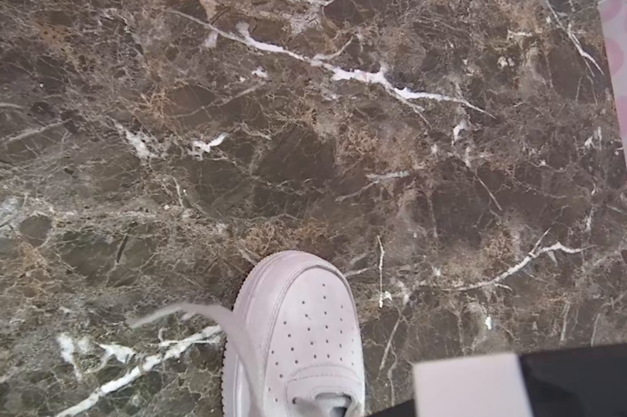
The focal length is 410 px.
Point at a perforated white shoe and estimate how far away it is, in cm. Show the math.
Pixel: (296, 305)
Edges: (225, 355), (360, 338)
Apparent size = sqrt((360 - 225)^2 + (355 - 338)^2) = 136 px
Actual size ≈ 8.8 cm
Distance from the camera = focal length * actual size / apparent size = 410 * 8.8 / 136 = 26.5 cm
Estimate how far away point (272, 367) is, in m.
0.24
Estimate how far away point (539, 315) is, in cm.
42.2
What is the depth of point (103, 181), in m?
0.26
